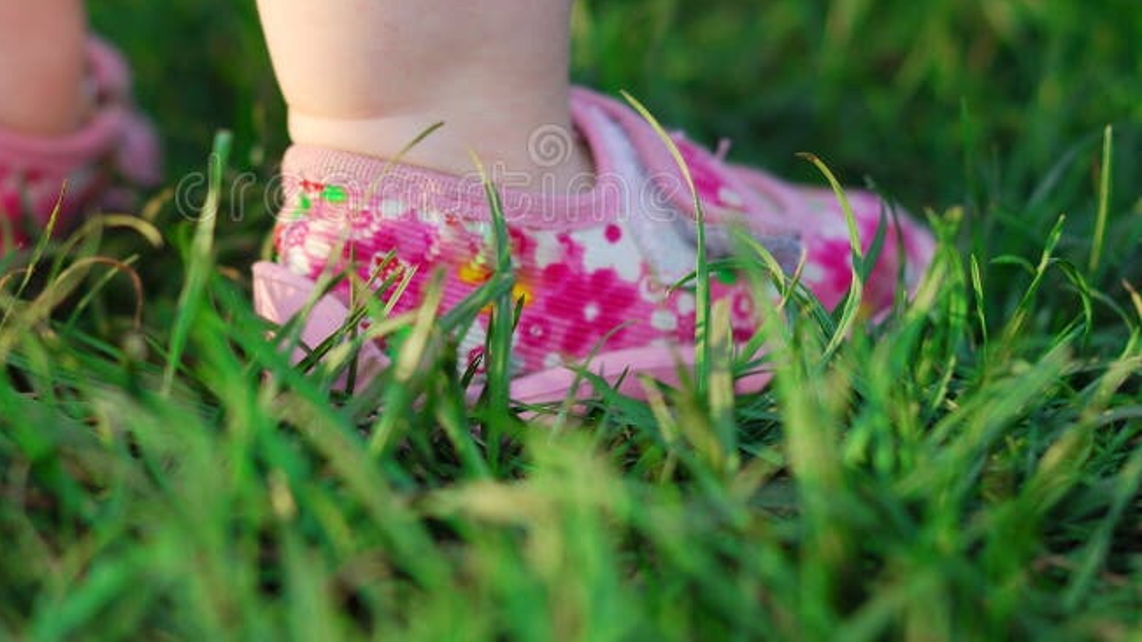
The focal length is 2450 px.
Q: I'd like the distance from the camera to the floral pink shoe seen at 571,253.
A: 17.3 in
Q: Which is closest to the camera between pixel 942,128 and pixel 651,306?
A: pixel 651,306
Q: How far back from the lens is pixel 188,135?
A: 22.0 in
